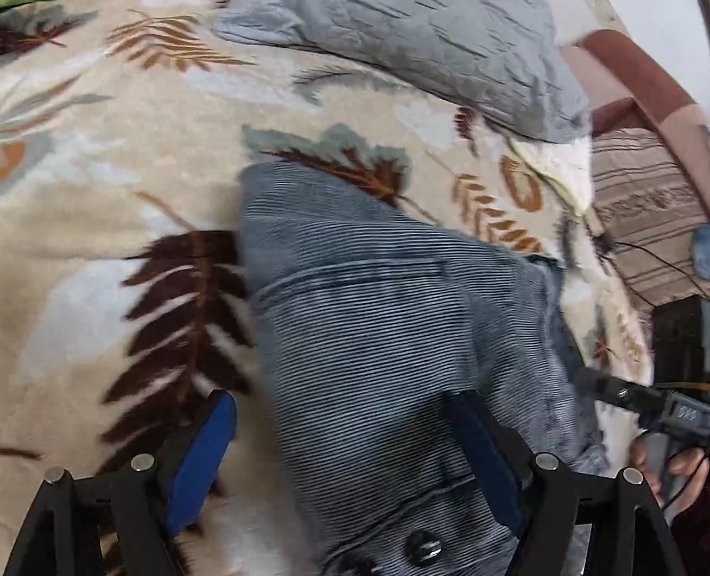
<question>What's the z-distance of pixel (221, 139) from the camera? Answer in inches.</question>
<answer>about 7.2 in</answer>
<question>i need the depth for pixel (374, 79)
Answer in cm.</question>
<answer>about 35.2 cm</answer>
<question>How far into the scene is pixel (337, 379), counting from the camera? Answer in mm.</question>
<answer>about 103 mm</answer>
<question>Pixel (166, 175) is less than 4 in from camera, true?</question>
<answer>no</answer>
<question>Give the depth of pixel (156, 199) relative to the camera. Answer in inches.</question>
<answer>about 5.5 in</answer>
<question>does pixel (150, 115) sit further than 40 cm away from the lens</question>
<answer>no</answer>
